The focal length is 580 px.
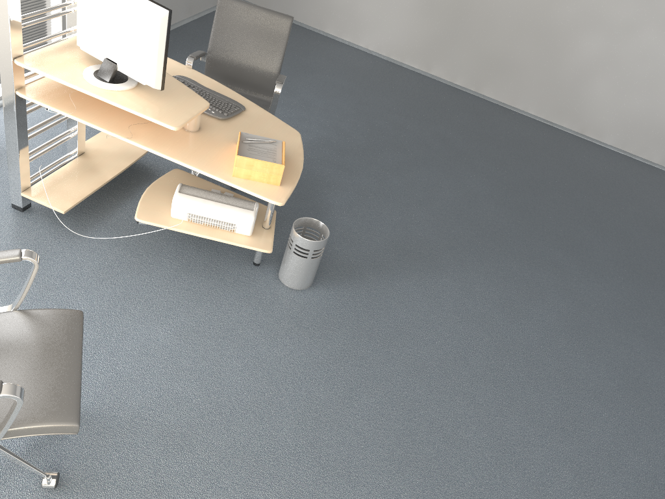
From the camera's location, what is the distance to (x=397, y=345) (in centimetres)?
318

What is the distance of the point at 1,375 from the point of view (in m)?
1.82

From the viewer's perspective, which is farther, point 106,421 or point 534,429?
point 534,429

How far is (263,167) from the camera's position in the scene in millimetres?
2656

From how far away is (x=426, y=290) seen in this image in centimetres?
363

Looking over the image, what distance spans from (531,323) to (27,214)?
306cm

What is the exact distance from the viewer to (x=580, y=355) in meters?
3.56

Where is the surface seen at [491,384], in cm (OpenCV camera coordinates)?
(87, 74, 315)

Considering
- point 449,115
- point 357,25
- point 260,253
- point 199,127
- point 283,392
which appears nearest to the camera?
point 283,392

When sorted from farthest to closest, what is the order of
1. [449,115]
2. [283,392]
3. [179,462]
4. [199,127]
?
[449,115]
[199,127]
[283,392]
[179,462]

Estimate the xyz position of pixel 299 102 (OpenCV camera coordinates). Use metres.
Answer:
(-0.30, -1.32, 5.18)

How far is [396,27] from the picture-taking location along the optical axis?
6490 millimetres

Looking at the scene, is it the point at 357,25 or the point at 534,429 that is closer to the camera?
the point at 534,429

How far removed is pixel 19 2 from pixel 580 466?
3.42 metres

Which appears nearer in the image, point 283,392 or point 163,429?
point 163,429

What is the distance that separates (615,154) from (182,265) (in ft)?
17.2

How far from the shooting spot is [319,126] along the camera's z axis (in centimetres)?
494

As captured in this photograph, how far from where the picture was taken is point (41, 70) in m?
2.62

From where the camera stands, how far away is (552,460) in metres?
2.86

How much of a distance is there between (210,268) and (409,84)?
3917mm

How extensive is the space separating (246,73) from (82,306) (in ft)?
6.08

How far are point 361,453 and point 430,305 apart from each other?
1.19 m

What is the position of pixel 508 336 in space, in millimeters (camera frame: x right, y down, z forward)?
(1067, 530, 3498)
